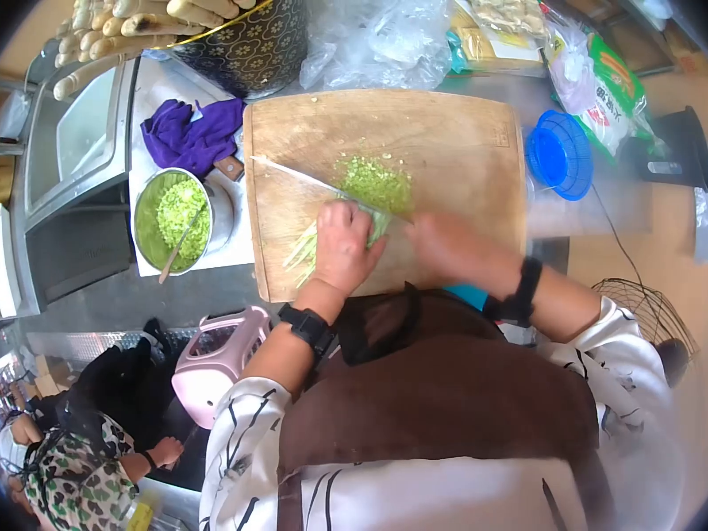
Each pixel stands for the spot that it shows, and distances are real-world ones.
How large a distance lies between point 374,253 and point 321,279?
86 millimetres

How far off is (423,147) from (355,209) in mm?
158

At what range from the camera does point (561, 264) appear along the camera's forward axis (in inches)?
43.17

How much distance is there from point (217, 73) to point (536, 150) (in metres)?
0.579

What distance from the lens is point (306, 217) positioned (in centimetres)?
41.2

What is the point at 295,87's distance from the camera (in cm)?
39.1

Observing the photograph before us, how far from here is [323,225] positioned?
14.47 inches

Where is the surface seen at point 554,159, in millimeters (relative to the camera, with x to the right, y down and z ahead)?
(433, -232, 439)

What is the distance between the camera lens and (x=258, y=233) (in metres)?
0.411

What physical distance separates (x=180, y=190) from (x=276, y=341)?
0.296 m

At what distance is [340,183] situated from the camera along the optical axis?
399 mm

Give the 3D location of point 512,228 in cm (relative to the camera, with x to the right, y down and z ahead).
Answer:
(29.7, -7.0, 44.7)

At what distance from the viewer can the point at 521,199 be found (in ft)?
1.422

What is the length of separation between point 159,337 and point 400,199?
143.0 cm

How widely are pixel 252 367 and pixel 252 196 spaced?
0.830 feet

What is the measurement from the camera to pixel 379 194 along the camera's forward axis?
397mm

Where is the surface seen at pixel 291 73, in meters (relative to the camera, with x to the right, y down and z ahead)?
(-0.103, -0.313, 0.356)

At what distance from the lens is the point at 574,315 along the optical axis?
0.220 m
